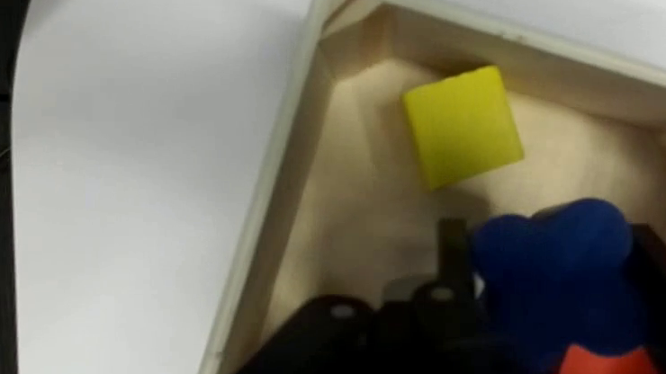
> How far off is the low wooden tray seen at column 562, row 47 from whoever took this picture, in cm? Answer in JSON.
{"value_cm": 16.3}
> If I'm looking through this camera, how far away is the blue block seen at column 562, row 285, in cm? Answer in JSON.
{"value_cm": 13.9}
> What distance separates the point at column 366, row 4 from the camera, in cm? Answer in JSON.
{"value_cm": 16.5}
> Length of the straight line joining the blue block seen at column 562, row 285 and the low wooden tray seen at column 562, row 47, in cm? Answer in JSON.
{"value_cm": 6.3}
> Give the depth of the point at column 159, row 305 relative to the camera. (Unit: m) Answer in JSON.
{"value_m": 0.231}
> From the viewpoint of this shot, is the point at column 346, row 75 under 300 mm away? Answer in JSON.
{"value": true}
